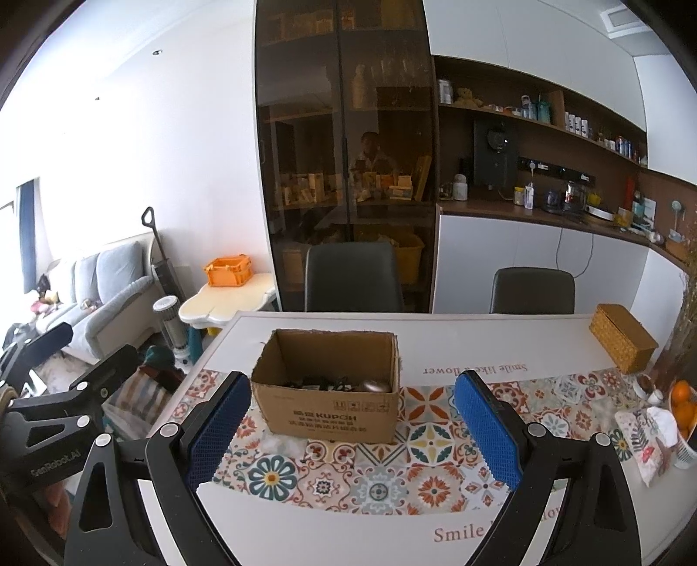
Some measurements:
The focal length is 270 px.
Q1. Could you estimate how far the point at (331, 244) is from the camera? Tell me briefly.
A1. Close to 1100 mm.

Q2. Could you estimate how far the point at (484, 125) is from the camera? Answer in a sentence.
A2. The point at (484, 125) sits about 1125 mm away.

Q3. I'd like the distance from the camera to the point at (293, 395). Answer in a sentence.
A3. It's roughly 388 mm from the lens.

Q4. Estimate how far from the lens the point at (516, 241) is. Tell me briefly.
A4. Looks like 1071 mm.

Q5. How far is the point at (328, 359) from me, looking through this camera? Answer in a sentence.
A5. The point at (328, 359) sits about 532 mm away.

